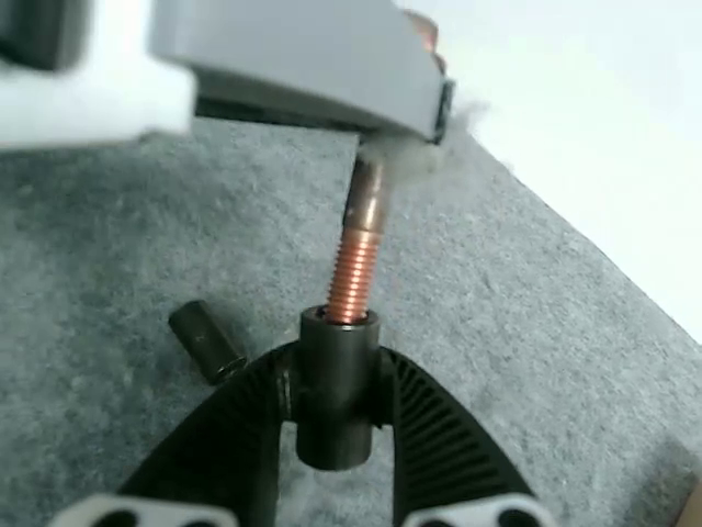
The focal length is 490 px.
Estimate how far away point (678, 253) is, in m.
0.418
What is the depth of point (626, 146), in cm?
41.7
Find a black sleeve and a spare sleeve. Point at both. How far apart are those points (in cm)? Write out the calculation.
Black sleeve: at (333, 412), depth ≈ 11.3 cm
Spare sleeve: at (205, 342), depth ≈ 20.4 cm
Gap in the image plane ≈ 5.8 cm
Depth gap = 20.4 - 11.3 = 9.1 cm
Distance = √(gap in the image plane² + depth gap²) = √(5.8² + 9.1²) = 10.8 cm
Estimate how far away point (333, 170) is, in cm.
34.2
